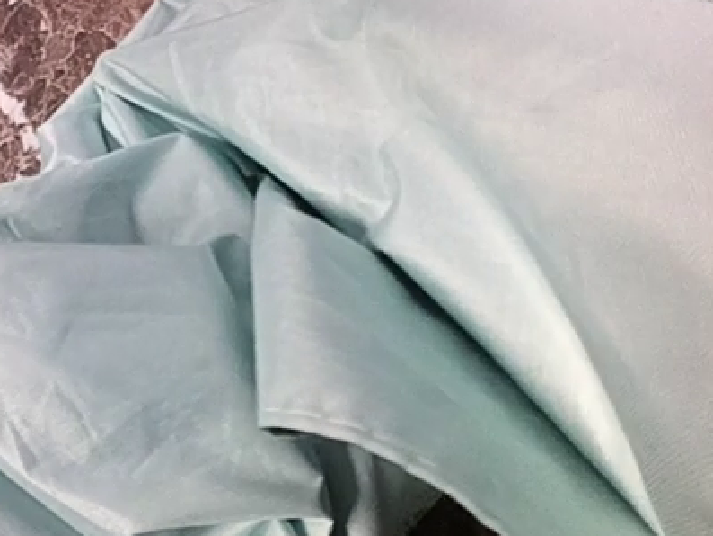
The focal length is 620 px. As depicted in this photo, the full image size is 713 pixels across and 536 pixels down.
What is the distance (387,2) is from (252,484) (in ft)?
0.231

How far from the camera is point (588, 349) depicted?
69mm

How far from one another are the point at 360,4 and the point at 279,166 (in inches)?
1.13

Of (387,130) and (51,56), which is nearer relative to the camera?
(387,130)

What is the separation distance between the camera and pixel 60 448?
65 mm

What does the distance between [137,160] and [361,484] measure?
0.062 m

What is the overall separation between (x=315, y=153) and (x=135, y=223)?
0.103 ft

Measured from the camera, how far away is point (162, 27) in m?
0.149

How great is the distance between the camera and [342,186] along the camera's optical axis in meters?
0.085

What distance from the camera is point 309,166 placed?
88 millimetres

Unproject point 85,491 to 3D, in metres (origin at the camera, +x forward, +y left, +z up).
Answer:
(0.065, 0.032, -0.027)

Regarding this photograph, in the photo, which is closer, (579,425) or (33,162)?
(579,425)

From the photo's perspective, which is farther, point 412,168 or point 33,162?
point 33,162

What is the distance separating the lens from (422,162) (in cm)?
8.2

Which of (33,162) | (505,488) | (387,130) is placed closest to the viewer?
(505,488)

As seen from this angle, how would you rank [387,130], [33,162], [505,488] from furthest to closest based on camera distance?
[33,162], [387,130], [505,488]

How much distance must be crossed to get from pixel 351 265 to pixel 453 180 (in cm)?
1.7

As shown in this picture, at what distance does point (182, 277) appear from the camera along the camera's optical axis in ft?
0.245

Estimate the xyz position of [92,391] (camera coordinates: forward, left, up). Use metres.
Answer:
(0.067, 0.031, -0.015)

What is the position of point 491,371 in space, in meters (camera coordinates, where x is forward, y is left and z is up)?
(0.075, -0.017, -0.013)

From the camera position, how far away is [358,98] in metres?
0.086

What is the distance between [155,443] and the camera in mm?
68

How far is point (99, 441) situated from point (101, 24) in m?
0.151
